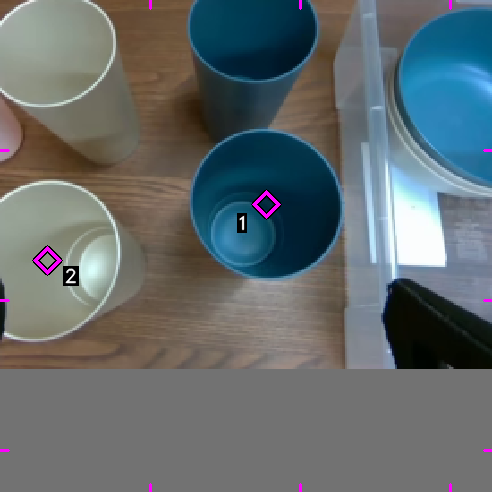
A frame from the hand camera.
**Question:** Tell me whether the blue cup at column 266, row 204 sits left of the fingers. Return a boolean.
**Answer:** False

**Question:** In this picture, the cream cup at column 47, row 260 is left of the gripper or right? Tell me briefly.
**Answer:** Left, judging by the image.

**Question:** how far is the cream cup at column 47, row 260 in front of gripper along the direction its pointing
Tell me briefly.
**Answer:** Still 18.5cm.

